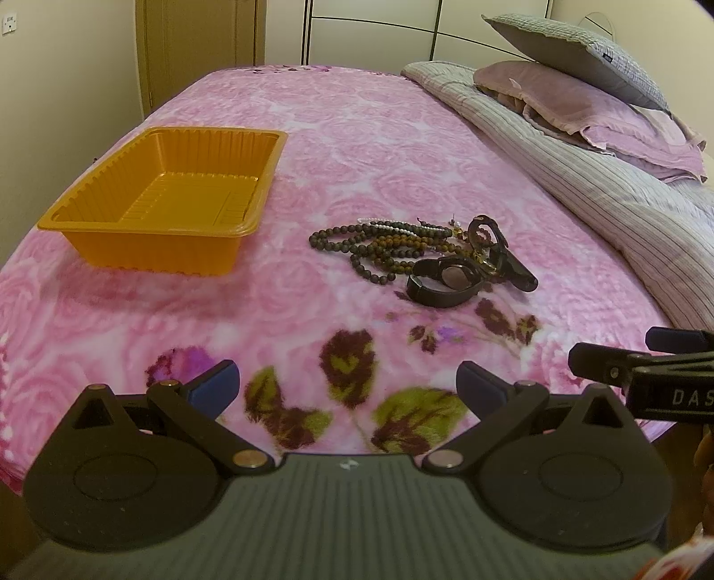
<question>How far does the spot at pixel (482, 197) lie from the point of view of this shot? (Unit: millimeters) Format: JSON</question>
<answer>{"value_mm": 471}</answer>
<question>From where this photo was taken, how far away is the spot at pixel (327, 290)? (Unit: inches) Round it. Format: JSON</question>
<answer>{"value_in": 11}</answer>
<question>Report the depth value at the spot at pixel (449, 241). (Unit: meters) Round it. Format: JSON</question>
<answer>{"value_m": 0.36}</answer>
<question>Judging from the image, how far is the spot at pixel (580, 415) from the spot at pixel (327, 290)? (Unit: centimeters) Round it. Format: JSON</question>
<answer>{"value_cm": 23}</answer>
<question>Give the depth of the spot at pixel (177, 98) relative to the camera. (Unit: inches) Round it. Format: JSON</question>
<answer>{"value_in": 28}</answer>
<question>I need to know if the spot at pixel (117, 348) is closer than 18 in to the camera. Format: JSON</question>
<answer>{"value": true}</answer>
